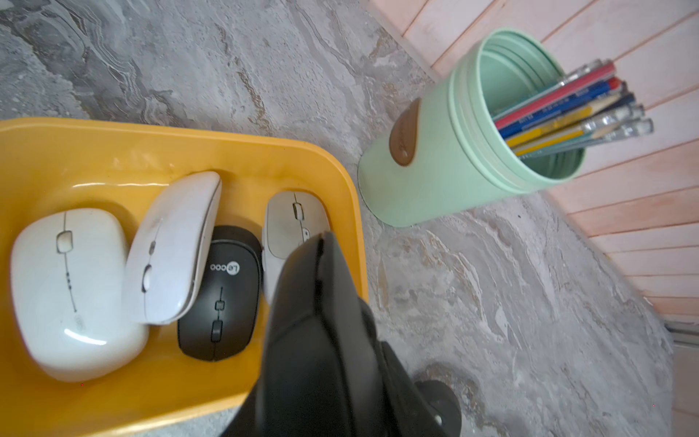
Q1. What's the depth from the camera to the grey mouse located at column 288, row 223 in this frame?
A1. Looks like 210 millimeters.

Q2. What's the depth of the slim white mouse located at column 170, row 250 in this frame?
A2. Looks like 166 millimeters.

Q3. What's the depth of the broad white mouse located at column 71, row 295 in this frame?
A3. Looks like 156 millimeters.

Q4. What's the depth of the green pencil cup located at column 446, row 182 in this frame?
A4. Looks like 196 millimeters.

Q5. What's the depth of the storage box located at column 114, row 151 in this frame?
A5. Looks like 173 millimeters.

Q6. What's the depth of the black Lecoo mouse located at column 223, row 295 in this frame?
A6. Looks like 184 millimeters.

